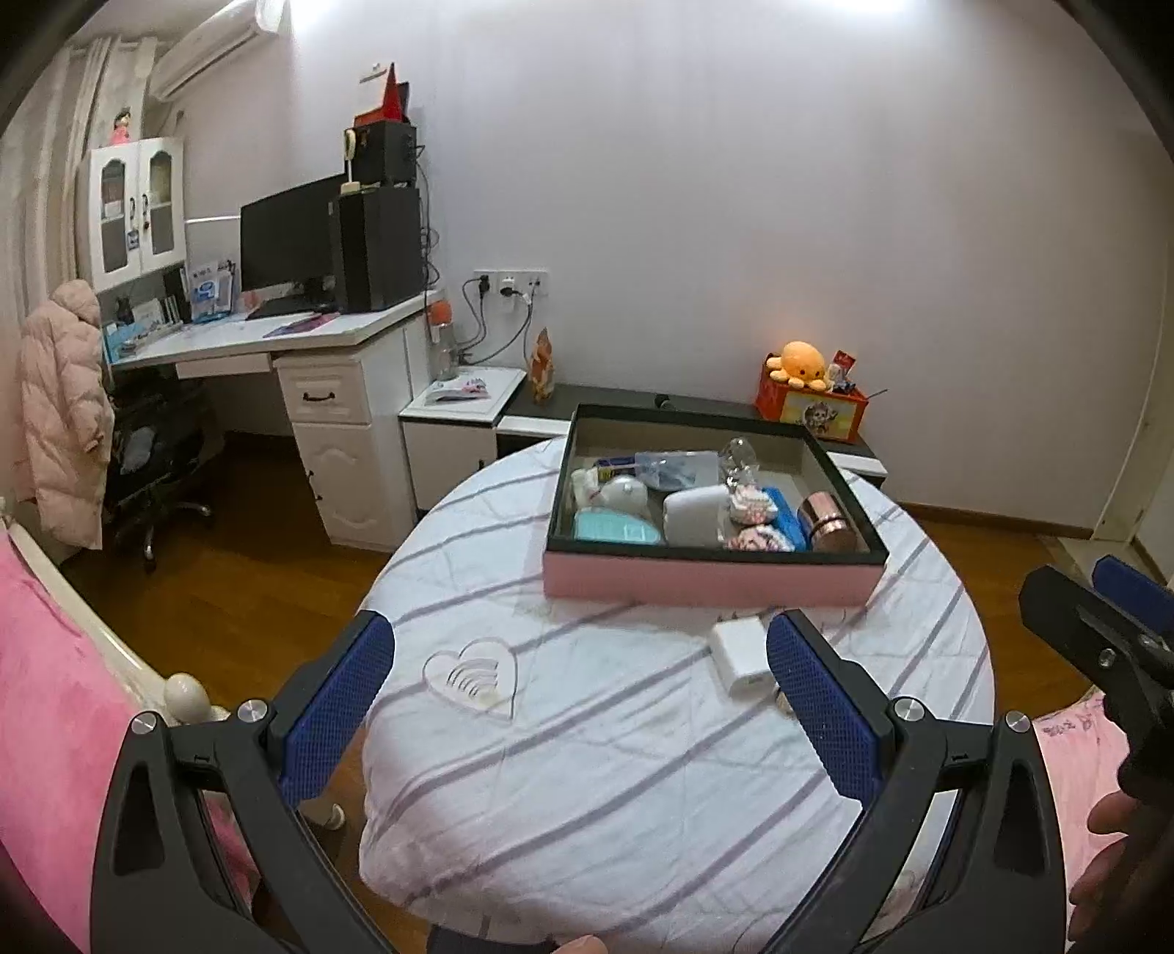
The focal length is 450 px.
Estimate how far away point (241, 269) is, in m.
1.228
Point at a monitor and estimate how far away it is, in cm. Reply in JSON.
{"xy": [289, 245], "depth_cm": 117.4}
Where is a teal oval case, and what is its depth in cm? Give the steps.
Position in the image: (615, 528)
Endpoints: (574, 523), (656, 528)
Apparent size = √((656 − 574)² + (528 − 523)²) = 82 px
Real size ≈ 6.6 cm
Depth = focal length × real size / apparent size = 450 × 6.6 / 82 = 36.2 cm
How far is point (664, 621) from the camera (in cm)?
32.3
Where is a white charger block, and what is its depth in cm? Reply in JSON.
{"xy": [742, 654], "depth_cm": 27.5}
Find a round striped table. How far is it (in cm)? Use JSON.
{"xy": [624, 771], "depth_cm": 22.2}
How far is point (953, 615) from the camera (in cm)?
30.2
